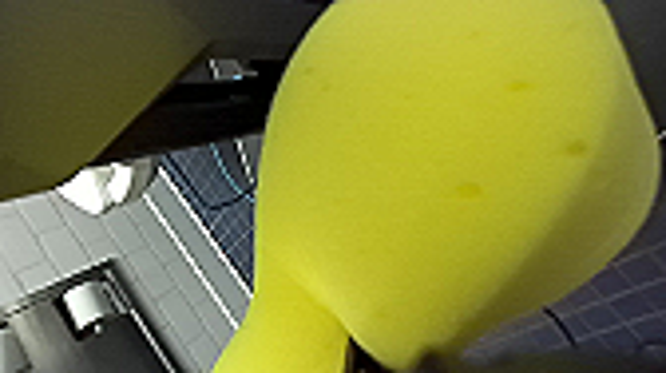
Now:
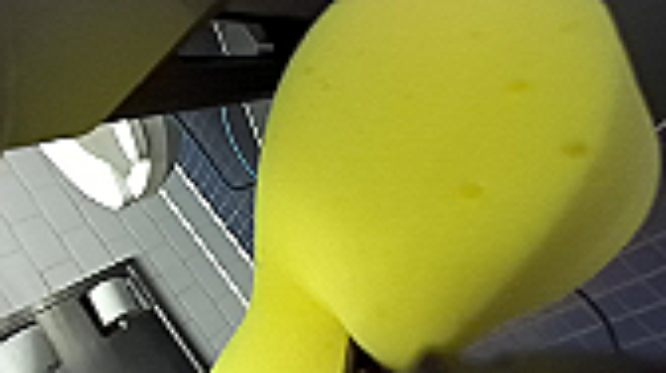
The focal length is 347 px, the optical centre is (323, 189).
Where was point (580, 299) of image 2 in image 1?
[549, 318]
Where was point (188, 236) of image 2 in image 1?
[168, 239]
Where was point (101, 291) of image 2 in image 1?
[76, 295]
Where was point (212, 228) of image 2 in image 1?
[192, 231]
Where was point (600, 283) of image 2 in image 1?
[568, 304]
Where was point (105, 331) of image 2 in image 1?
[79, 335]
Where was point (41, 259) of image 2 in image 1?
[16, 259]
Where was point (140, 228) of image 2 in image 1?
[121, 231]
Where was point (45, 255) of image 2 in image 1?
[20, 256]
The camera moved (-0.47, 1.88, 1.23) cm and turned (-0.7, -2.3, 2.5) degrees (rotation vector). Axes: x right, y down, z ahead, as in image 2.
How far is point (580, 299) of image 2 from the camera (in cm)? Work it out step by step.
Match in image 1: (549, 318)
Lens distortion: small
With the camera's turn undone = (549, 318) rotated by (0.7, 2.3, -2.5) degrees = (574, 306)
Disparity in y = 306 - 299 = 7 px, too small to triangulate
Depth: about 68.8 cm
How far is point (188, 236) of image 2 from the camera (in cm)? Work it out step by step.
Match in image 1: (168, 239)
Lens distortion: small
With the camera's turn undone = (168, 239) rotated by (0.7, 2.3, -2.5) degrees = (187, 240)
Disparity in y = 240 - 236 = 4 px, too small to triangulate
Depth: about 107.7 cm
